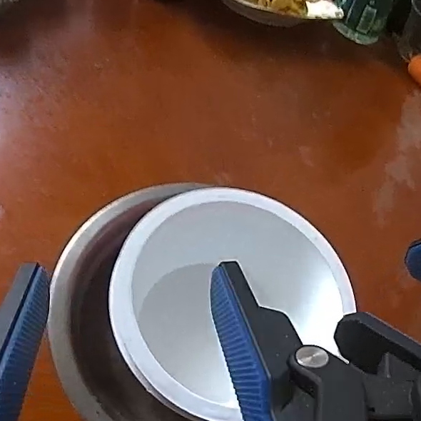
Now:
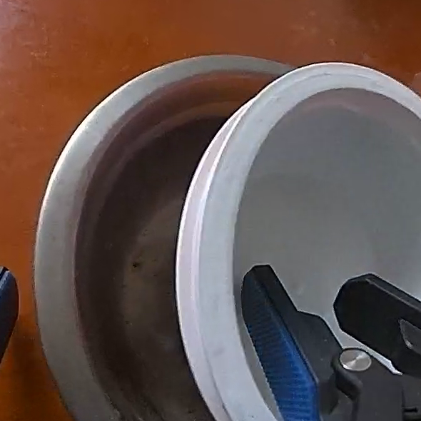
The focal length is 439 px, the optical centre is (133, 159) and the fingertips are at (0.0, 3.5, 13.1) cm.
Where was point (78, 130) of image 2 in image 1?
[74, 238]
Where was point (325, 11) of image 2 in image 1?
[279, 112]
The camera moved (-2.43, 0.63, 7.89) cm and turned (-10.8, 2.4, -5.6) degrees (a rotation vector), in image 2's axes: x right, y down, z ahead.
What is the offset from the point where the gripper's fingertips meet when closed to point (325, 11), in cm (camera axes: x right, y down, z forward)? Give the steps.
Match in image 1: (279, 112)
Lens distortion: too large to triangulate
Depth by eye ≈ 25.7 cm
Right of the camera ≈ 12.6 cm
Down from the camera ≈ -9.7 cm
Offset = (right, down, depth) − fingertips = (12.6, -9.7, 25.7) − (0.0, 3.5, 13.1) = (12.6, -13.2, 12.6) cm
Between the fingers? no
